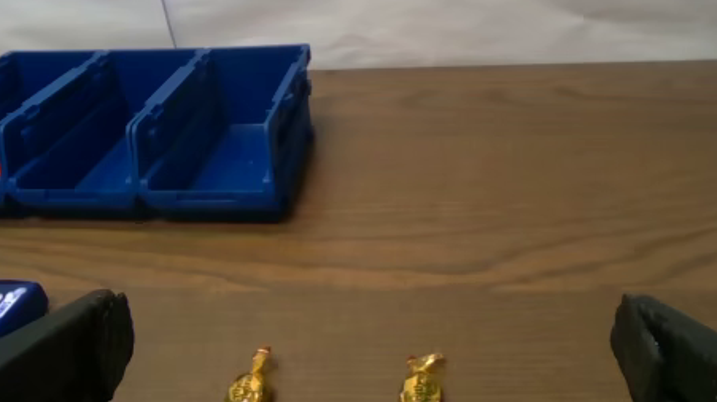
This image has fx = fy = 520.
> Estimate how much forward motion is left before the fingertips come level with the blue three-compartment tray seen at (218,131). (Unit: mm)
346 mm
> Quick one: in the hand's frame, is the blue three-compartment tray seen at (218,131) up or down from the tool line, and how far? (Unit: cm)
down by 14.7 cm
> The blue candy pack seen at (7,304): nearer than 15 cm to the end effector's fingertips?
no
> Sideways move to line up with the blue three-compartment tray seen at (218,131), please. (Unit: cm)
left by 15.2 cm
